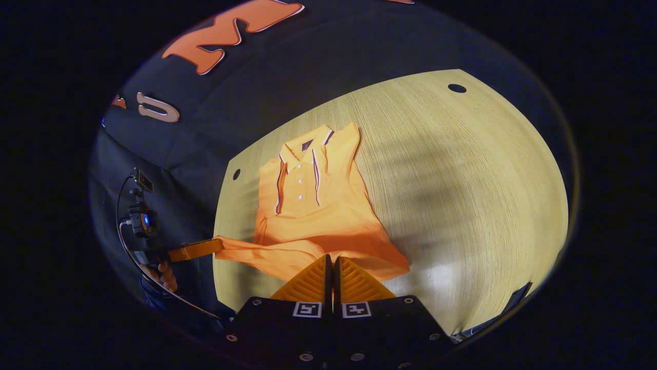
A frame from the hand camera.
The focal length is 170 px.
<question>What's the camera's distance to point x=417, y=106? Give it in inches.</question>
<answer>around 11.7 inches</answer>
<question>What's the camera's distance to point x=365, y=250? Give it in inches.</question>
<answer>around 8.9 inches</answer>
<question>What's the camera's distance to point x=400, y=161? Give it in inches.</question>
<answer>around 10.6 inches</answer>
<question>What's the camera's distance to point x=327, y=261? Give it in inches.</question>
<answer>around 4.9 inches</answer>
